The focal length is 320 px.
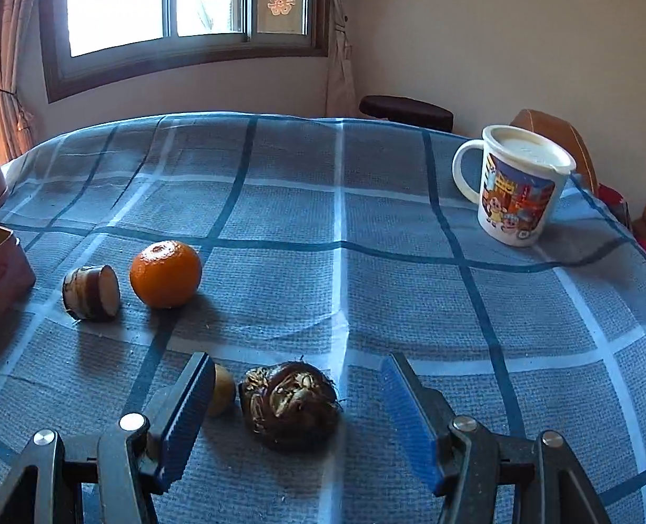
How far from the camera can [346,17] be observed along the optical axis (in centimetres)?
184.5

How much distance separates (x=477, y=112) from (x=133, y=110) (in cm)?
210.1

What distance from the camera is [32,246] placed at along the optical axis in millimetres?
230

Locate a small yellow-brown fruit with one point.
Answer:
(220, 390)

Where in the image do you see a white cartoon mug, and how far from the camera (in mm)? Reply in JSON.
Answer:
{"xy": [520, 185], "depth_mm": 241}

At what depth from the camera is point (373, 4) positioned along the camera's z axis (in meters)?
1.83

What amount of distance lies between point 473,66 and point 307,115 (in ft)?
4.10

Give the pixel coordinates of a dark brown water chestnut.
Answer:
[291,404]

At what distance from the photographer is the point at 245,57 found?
1.45 metres

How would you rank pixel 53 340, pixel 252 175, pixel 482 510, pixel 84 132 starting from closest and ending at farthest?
pixel 482 510, pixel 53 340, pixel 252 175, pixel 84 132

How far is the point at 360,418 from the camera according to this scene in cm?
14.1

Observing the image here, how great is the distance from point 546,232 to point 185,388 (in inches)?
13.93

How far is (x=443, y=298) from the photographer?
8.58 inches

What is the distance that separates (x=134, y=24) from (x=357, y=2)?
1.70 metres

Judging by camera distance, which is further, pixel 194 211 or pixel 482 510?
pixel 194 211

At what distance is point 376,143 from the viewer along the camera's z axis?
1.144ft

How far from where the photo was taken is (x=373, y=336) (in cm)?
18.1

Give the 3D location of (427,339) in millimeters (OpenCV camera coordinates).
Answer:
(65, 47, 187)

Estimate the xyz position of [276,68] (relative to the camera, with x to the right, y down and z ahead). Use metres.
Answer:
(-0.251, -1.159, 1.668)

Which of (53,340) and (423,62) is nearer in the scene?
(53,340)
